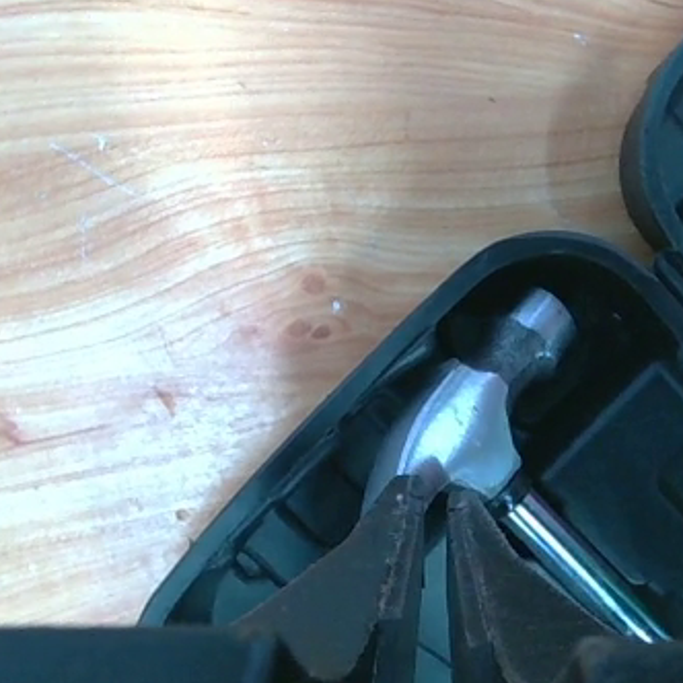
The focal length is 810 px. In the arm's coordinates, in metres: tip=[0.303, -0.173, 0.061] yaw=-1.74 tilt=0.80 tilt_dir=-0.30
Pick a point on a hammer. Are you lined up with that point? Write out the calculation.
Hammer: at (451, 439)
Where the gripper would land if lowered vertically: (407, 463)
Gap right in the image ≈ 0.006 m
Gap up in the image ≈ 0.011 m
Image right, in the arm's axes = (cos(yaw), sin(yaw)) = (cos(-1.74), sin(-1.74)) = (-0.168, -0.986)
Image up, in the arm's axes = (-sin(yaw), cos(yaw)) = (0.986, -0.168)
Move = gap right · image right + gap up · image up = 0.006 · (-0.168, -0.986) + 0.011 · (0.986, -0.168) = (0.010, -0.008) m
Goal = tip + move = (0.303, -0.173) + (0.010, -0.008) = (0.313, -0.181) m
Distance to move = √(0.010² + (-0.008)²) = 0.013 m
Lined up (within 0.02 m)? 0.013 < 0.02, so yes
